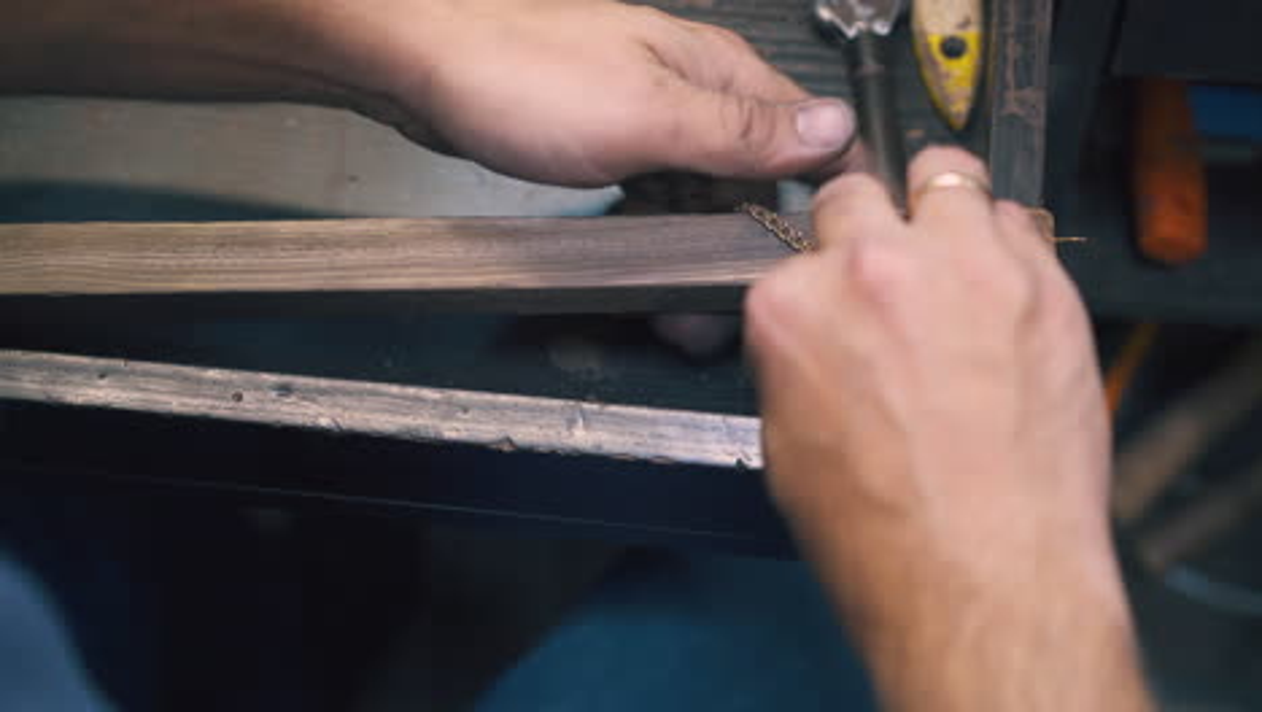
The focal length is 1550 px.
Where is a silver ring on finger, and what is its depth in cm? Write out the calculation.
Pixel: (947, 184)
Edge pixels: (907, 200), (988, 182)
Size in the image = sqrt((988 - 907)^2 + (200 - 182)^2) = 83 px
Actual size: about 2.2 cm
Distance = focal length * actual size / size in the image = 1550 * 2.2 / 83 = 41.1 cm
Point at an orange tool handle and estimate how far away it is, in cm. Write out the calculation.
Pixel: (1168, 173)
Edge pixels: (1160, 79), (1177, 262)
Size in the image = sqrt((1177 - 1160)^2 + (262 - 79)^2) = 184 px
Actual size: about 7.5 cm
Distance = focal length * actual size / size in the image = 1550 * 7.5 / 184 = 63.2 cm
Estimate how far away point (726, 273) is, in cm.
44.6
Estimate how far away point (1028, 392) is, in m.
0.372
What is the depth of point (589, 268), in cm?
45.3
